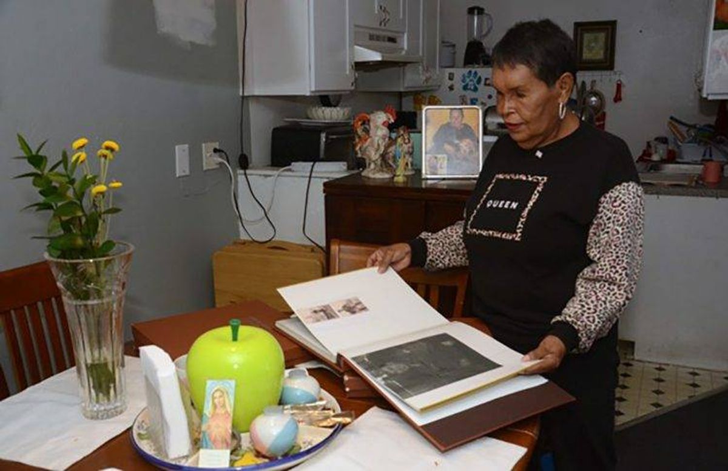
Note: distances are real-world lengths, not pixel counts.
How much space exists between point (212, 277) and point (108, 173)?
2.22 feet

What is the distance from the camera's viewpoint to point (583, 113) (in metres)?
3.81

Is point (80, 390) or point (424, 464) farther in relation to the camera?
point (80, 390)

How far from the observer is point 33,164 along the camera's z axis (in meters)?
1.00

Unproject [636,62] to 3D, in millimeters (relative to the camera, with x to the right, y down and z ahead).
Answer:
(1702, -1081, 4078)

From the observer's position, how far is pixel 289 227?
2646 mm

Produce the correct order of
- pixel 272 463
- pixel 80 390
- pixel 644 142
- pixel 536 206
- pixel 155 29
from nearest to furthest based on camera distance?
pixel 272 463
pixel 80 390
pixel 536 206
pixel 155 29
pixel 644 142

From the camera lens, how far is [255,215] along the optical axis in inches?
105

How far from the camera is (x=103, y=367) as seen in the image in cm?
107

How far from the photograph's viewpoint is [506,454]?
0.95 m

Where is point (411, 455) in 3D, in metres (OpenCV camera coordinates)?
(0.07, 0.32, 0.94)

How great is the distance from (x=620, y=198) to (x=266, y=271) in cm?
140

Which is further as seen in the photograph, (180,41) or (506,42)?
(180,41)

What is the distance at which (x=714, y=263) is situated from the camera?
2908mm

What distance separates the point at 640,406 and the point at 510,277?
5.32 ft

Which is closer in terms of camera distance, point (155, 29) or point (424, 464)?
point (424, 464)

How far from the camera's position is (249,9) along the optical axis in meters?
2.55

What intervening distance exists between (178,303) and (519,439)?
5.35 feet

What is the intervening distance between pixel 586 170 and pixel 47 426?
1.11 meters

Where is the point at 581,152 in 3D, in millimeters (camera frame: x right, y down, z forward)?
(458, -176, 1376)

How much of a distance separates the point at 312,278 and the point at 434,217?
493 millimetres

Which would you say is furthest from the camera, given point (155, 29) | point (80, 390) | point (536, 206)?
point (155, 29)

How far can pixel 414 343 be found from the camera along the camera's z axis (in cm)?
117
